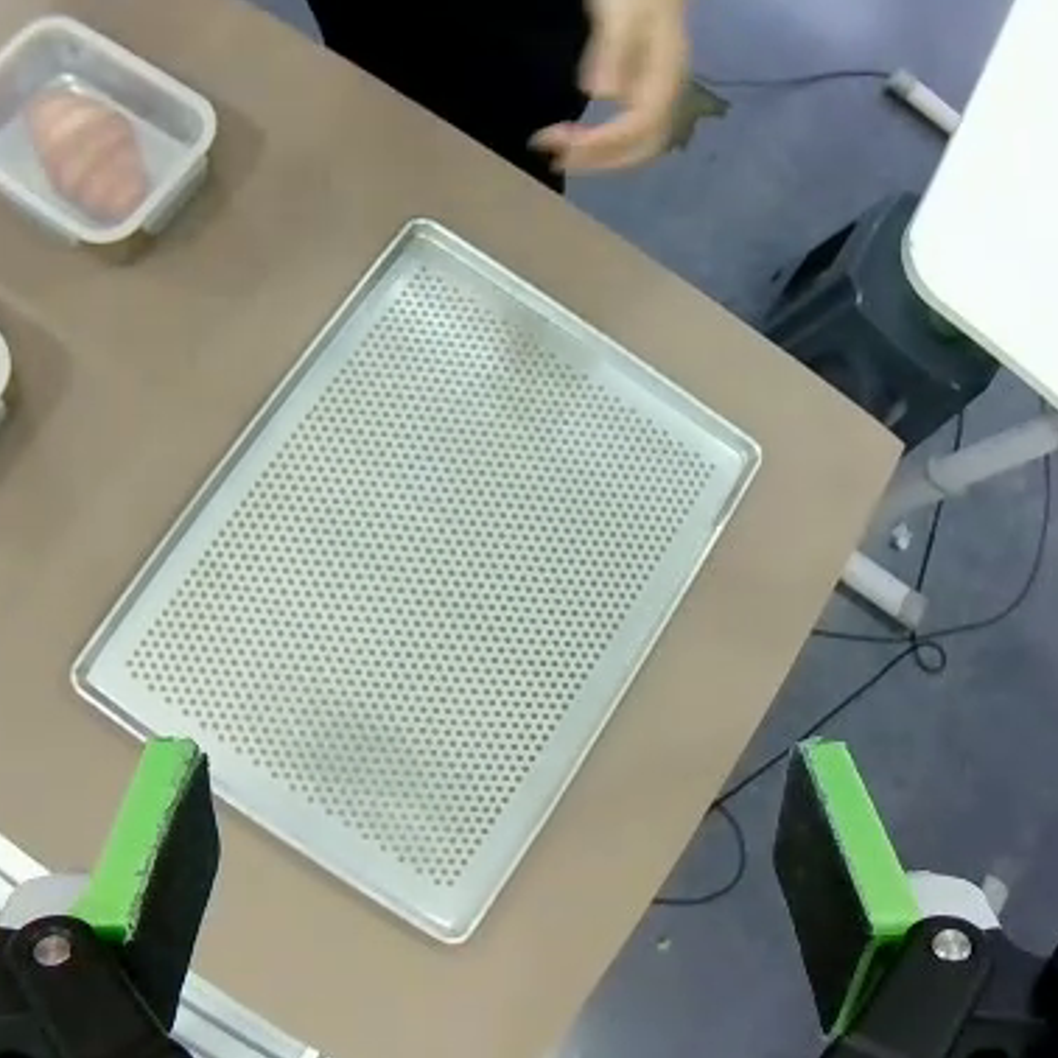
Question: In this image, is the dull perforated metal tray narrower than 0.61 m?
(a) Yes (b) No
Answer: a

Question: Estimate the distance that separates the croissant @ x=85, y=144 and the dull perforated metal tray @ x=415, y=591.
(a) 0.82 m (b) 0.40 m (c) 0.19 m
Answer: b

